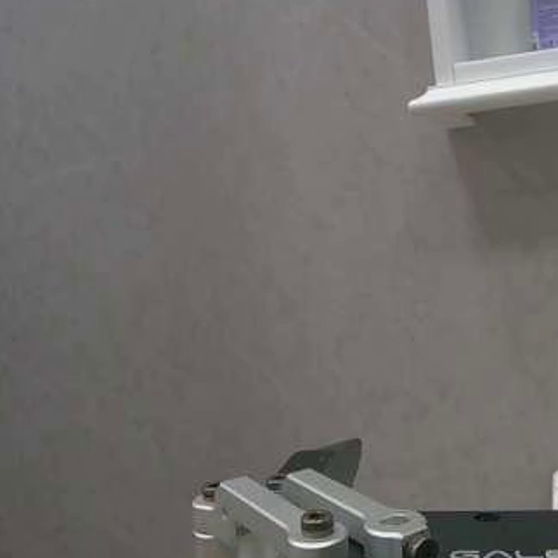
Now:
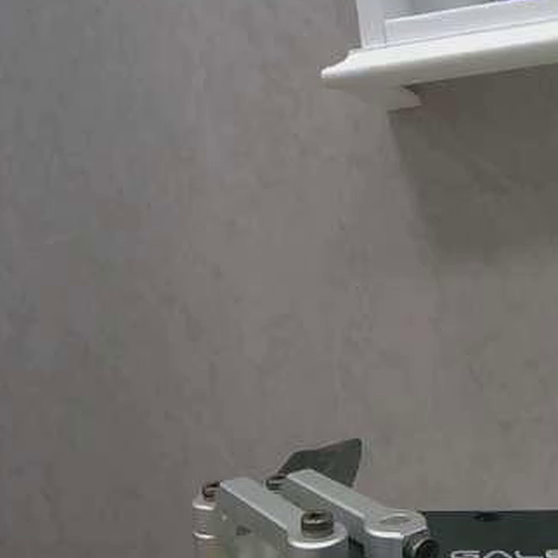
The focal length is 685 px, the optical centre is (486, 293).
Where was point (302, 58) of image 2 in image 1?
[377, 86]
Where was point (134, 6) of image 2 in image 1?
[241, 45]
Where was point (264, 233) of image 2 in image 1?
[345, 227]
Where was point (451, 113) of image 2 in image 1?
[498, 132]
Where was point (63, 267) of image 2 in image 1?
[178, 256]
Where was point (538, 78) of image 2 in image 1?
out of view
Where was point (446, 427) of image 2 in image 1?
[492, 384]
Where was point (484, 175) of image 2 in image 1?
[524, 181]
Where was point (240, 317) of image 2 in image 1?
[324, 296]
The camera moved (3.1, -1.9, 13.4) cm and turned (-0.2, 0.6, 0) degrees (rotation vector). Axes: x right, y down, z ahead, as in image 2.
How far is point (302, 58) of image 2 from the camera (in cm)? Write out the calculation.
In image 1: (377, 86)
Lens distortion: small
Without the rotation = (377, 86) rotated by (0.2, -0.6, 0) degrees = (370, 83)
Parallax in x = 370 - 302 = 68 px
Pixels from centre = 370 - 486 = -116 px
Depth = (focal length * move right - pixels from centre * move ahead) / parallax = (685 * 3.1 - (-116) * 13.4) / 68 = (2123.5 - (-1554.4)) / 68 = 3677.9 / 68 = 54.1 cm
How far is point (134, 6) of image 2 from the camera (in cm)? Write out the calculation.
In image 1: (241, 45)
Lens distortion: small
Without the rotation = (241, 45) rotated by (0.2, -0.6, 0) degrees = (233, 41)
Parallax in x = 233 - 134 = 99 px
Pixels from centre = 233 - 486 = -253 px
Depth = (focal length * move right - pixels from centre * move ahead) / parallax = (685 * 3.1 - (-253) * 13.4) / 99 = (2123.5 - (-3390.2)) / 99 = 5513.7 / 99 = 55.7 cm
